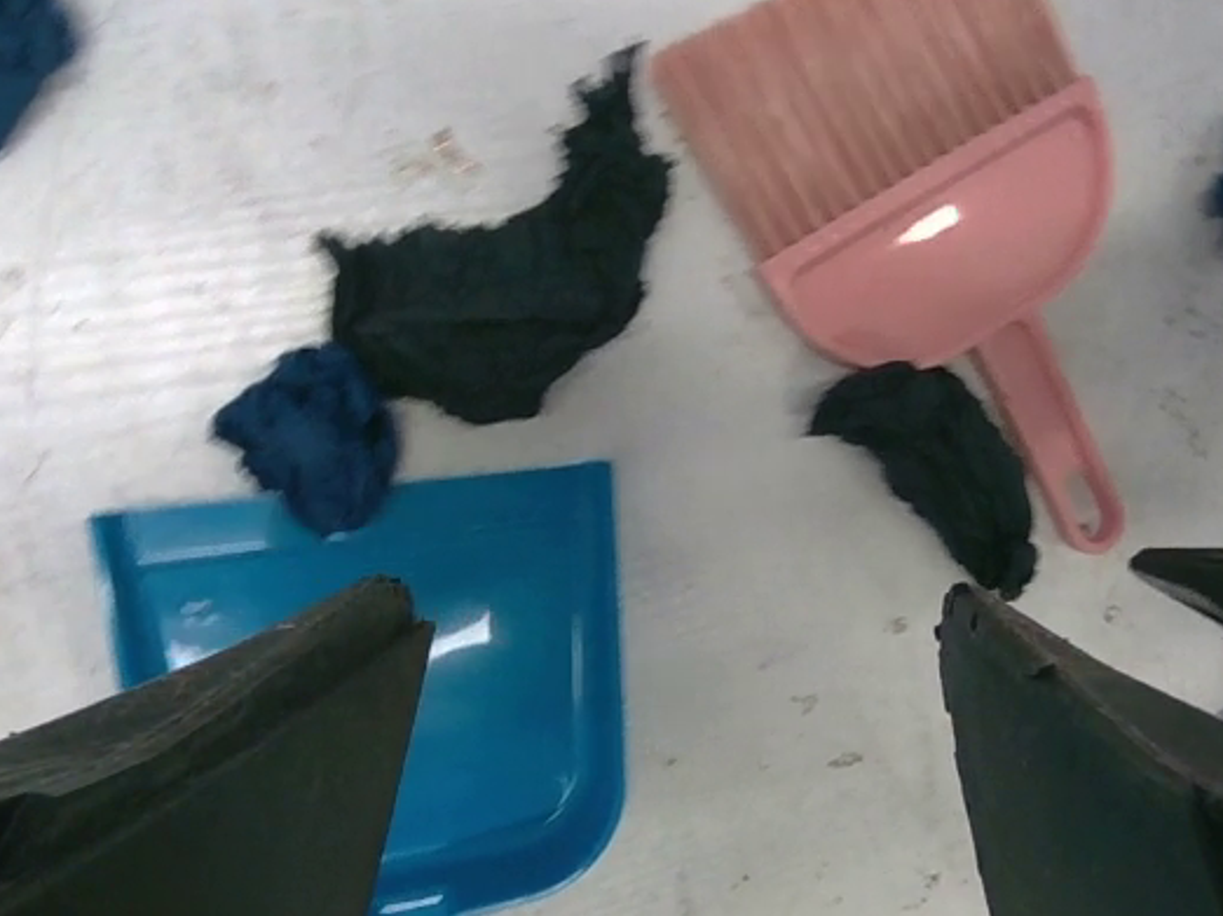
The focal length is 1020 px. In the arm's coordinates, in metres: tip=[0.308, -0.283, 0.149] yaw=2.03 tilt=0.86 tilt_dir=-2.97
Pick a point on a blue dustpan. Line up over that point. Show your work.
Blue dustpan: pixel (497, 542)
Going straight down, the gripper lands at: (544, 509)
Error right in the picture ≈ -0.013 m
Error up in the picture ≈ -0.008 m
Picture right, in the arm's axes = (cos(yaw), sin(yaw)) = (cos(2.03), sin(2.03)) = (-0.443, 0.896)
Picture up, in the arm's axes = (-sin(yaw), cos(yaw)) = (-0.896, -0.443)
Move = error right × picture right + error up × picture up = -0.013 × (-0.443, 0.896) + (-0.008) × (-0.896, -0.443) = (0.013, -0.008) m
New position = tip + move = (0.308, -0.283) + (0.013, -0.008) = (0.321, -0.291) m
Length of the move = √(0.013² + (-0.008)²) = 0.015 m
Lined up before the move (within 0.02 m)? 0.015 < 0.02, so yes
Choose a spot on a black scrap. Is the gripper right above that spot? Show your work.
Black scrap: pixel (476, 308)
Going straight down, the gripper lands at: (544, 509)
Error right in the picture ≈ -0.020 m
Error up in the picture ≈ 0.051 m
Picture right, in the arm's axes = (cos(yaw), sin(yaw)) = (cos(2.03), sin(2.03)) = (-0.443, 0.896)
Picture up, in the arm's axes = (-sin(yaw), cos(yaw)) = (-0.896, -0.443)
Move = error right × picture right + error up × picture up = -0.020 × (-0.443, 0.896) + 0.051 × (-0.896, -0.443) = (-0.037, -0.041) m
New position = tip + move = (0.308, -0.283) + (-0.037, -0.041) = (0.271, -0.324) m
Length of the move = √((-0.037)² + (-0.041)²) = 0.055 m
Lined up (within 0.02 m)? 0.055 ≥ 0.02, so no
